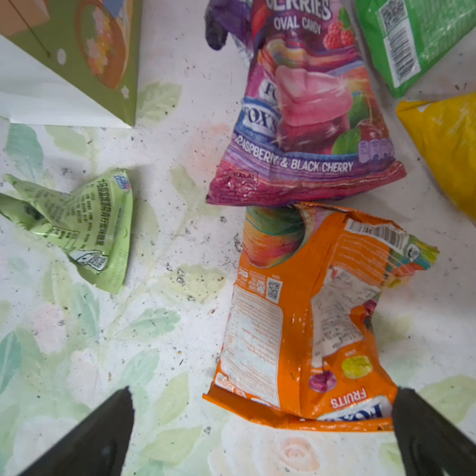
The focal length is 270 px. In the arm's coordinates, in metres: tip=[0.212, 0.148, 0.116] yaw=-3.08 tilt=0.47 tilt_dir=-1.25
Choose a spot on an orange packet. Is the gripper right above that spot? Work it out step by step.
Orange packet: pixel (300, 375)
Going straight down, the gripper lands at: (273, 344)
Offset right in the image ≈ 0.015 m
Offset up in the image ≈ -0.014 m
Image right, in the arm's axes = (cos(yaw), sin(yaw)) = (cos(-3.08), sin(-3.08)) = (-0.998, -0.062)
Image up, in the arm's axes = (-sin(yaw), cos(yaw)) = (0.062, -0.998)
Move = offset right * image right + offset up * image up = 0.015 * (-0.998, -0.062) + (-0.014) * (0.062, -0.998) = (-0.016, 0.013) m
New position = tip + move = (0.212, 0.148) + (-0.016, 0.013) = (0.196, 0.161) m
Distance to move = sqrt((-0.016)^2 + 0.013^2) = 0.021 m
Lined up (within 0.02 m)? 0.021 >= 0.02, so no
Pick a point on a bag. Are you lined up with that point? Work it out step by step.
Bag: pixel (311, 147)
Going straight down, the gripper lands at: (273, 344)
Offset right in the image ≈ 0.021 m
Offset up in the image ≈ 0.104 m
Image right, in the arm's axes = (cos(yaw), sin(yaw)) = (cos(-3.08), sin(-3.08)) = (-0.998, -0.062)
Image up, in the arm's axes = (-sin(yaw), cos(yaw)) = (0.062, -0.998)
Move = offset right * image right + offset up * image up = 0.021 * (-0.998, -0.062) + 0.104 * (0.062, -0.998) = (-0.015, -0.105) m
New position = tip + move = (0.212, 0.148) + (-0.015, -0.105) = (0.197, 0.043) m
Distance to move = sqrt((-0.015)^2 + (-0.105)^2) = 0.106 m
Lined up (within 0.02 m)? 0.106 >= 0.02, so no
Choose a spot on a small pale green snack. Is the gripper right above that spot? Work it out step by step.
Small pale green snack: pixel (81, 220)
Going straight down, the gripper lands at: (273, 344)
Offset right in the image ≈ -0.130 m
Offset up in the image ≈ 0.070 m
Image right, in the arm's axes = (cos(yaw), sin(yaw)) = (cos(-3.08), sin(-3.08)) = (-0.998, -0.062)
Image up, in the arm's axes = (-sin(yaw), cos(yaw)) = (0.062, -0.998)
Move = offset right * image right + offset up * image up = -0.130 * (-0.998, -0.062) + 0.070 * (0.062, -0.998) = (0.134, -0.062) m
New position = tip + move = (0.212, 0.148) + (0.134, -0.062) = (0.346, 0.086) m
Distance to move = sqrt(0.134^2 + (-0.062)^2) = 0.148 m
Lined up (within 0.02 m)? 0.148 >= 0.02, so no
